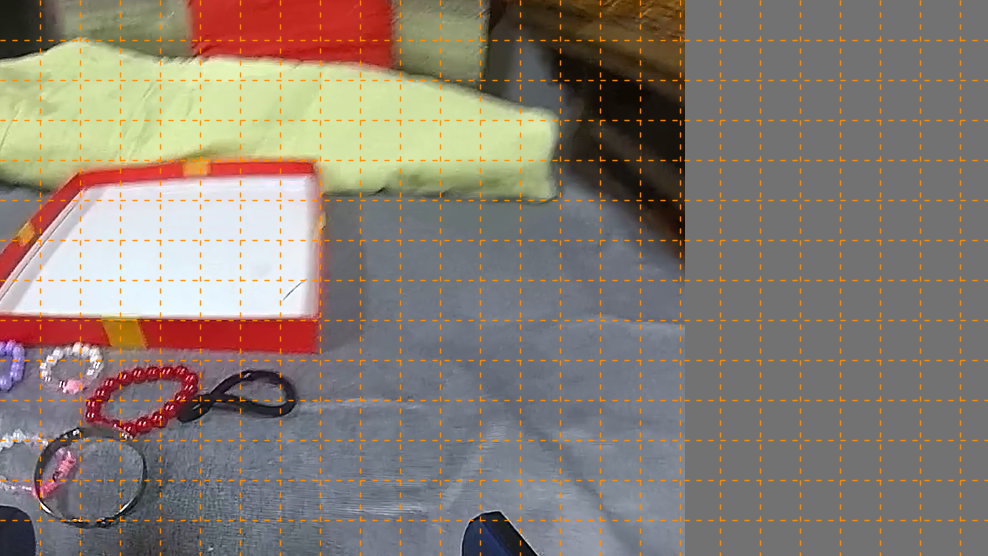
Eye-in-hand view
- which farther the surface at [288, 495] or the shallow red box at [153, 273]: The shallow red box at [153, 273].
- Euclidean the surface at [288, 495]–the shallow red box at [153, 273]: 23 centimetres.
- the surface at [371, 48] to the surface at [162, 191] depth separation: 42 centimetres.
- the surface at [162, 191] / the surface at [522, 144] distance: 40 centimetres.
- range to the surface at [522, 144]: 55 centimetres.
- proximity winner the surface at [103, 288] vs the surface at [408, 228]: The surface at [103, 288].
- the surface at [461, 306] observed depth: 39 centimetres.
